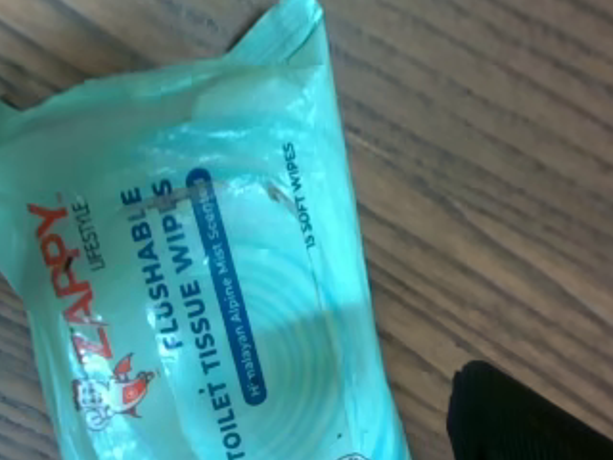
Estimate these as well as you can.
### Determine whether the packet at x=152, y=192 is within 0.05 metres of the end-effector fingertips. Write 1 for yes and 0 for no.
1

